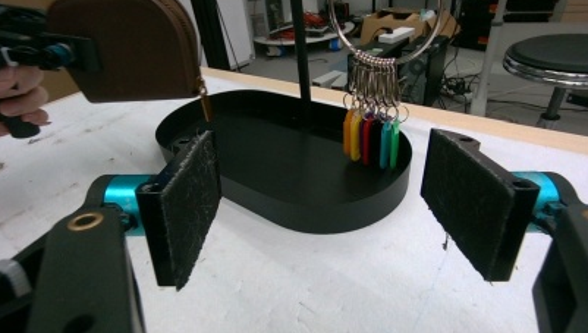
1. Can you see whether pixel 289,74 or pixel 274,8 is farther from the camera? Answer in JSON.
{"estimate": "pixel 274,8"}
2. Distance of pixel 82,72 from camera < 180 mm? Answer in JSON.
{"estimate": false}
3. Which of pixel 269,12 and pixel 431,231 is at the front, depth-wise? Answer in JSON.
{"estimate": "pixel 431,231"}
4. Depth of pixel 115,49 from the viewer, in millimetres? Answer in JSON.
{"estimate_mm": 243}
5. what depth is pixel 270,153 at
Report lengths in millimetres. Answer in JSON.
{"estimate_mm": 352}
